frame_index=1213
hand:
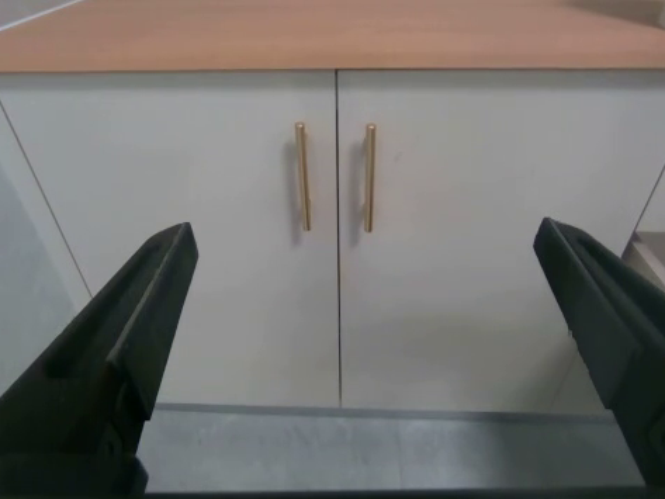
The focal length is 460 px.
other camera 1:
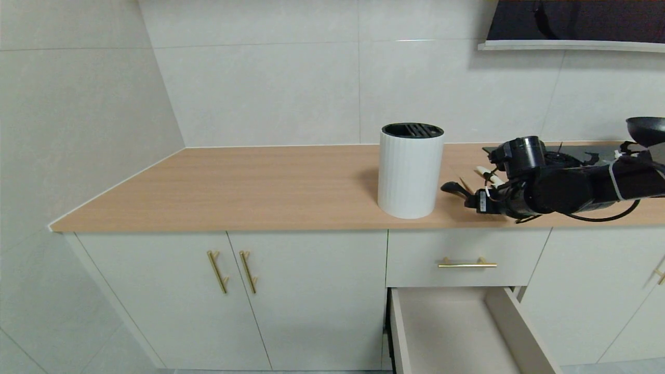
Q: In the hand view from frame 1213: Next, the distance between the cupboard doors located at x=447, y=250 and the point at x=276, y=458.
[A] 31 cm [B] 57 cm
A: [B]
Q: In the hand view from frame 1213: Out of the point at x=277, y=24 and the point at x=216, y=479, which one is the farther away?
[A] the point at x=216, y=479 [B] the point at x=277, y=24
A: [A]
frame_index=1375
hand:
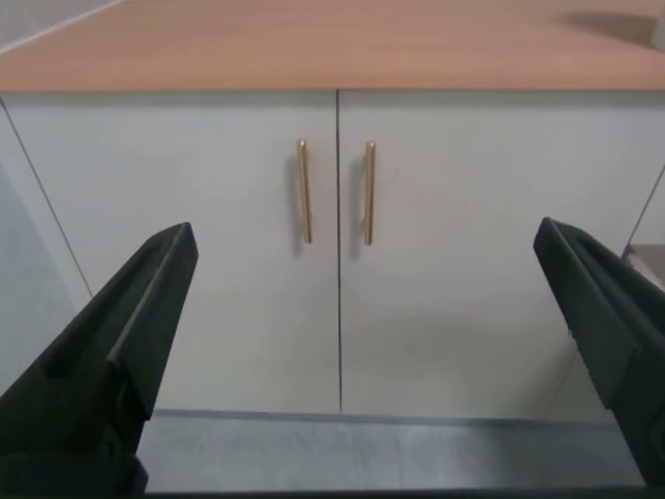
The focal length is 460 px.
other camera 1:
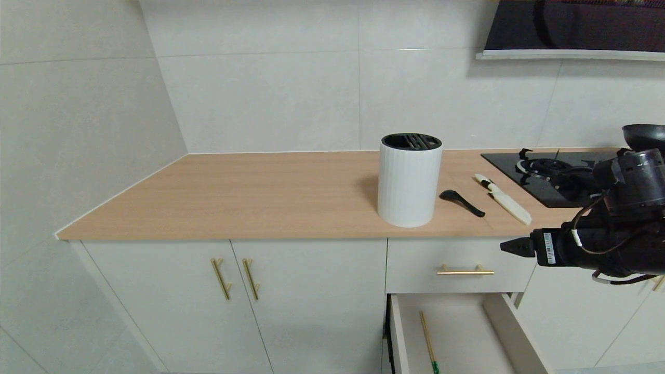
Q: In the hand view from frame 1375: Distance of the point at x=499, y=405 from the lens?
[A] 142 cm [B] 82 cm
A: [B]
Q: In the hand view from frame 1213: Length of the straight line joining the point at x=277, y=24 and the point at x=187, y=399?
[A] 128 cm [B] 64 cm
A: [B]
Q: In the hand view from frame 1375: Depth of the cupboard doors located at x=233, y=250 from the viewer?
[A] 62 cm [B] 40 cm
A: [A]
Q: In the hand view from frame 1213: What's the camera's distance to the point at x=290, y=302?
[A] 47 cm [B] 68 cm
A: [B]
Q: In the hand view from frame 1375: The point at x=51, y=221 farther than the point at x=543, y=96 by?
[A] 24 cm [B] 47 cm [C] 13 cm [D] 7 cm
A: [C]
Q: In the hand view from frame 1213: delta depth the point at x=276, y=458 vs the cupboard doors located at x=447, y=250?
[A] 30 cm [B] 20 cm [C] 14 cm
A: [A]
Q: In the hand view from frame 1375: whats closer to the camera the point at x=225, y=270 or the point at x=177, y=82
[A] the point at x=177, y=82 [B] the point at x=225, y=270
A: [A]
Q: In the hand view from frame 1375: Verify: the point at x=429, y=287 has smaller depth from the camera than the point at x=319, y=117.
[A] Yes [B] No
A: [B]
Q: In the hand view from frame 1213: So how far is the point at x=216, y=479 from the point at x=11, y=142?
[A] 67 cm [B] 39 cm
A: [A]
